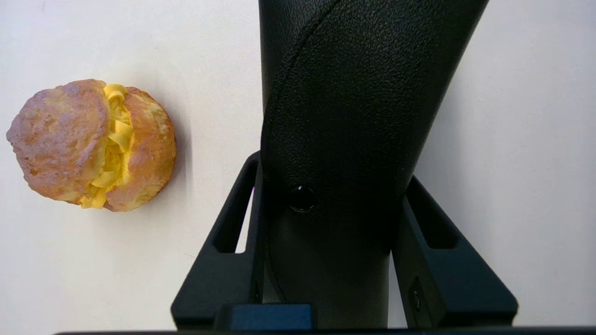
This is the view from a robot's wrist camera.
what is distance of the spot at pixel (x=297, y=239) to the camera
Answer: 109 millimeters
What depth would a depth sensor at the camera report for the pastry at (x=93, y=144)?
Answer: 143 millimeters
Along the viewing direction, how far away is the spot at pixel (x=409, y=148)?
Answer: 91 millimeters
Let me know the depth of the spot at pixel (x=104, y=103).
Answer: 150 millimeters
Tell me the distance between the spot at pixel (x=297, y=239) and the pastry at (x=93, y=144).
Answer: 111 millimeters
